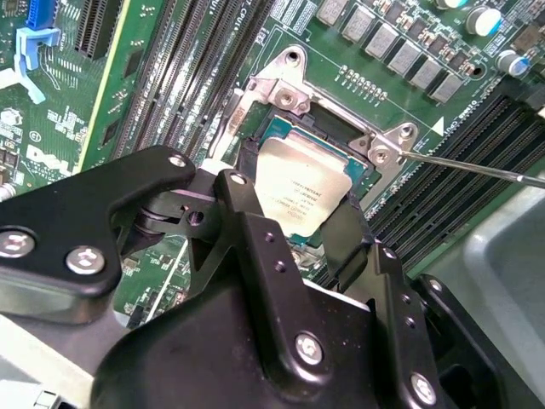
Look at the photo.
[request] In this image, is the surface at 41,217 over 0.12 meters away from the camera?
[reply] nope
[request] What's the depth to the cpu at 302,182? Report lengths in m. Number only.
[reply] 0.144
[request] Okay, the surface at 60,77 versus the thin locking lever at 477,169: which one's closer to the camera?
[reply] thin locking lever at 477,169
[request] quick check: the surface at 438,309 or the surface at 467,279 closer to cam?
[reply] surface at 438,309
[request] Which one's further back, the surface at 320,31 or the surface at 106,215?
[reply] surface at 320,31
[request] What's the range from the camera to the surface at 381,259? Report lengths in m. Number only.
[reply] 0.112
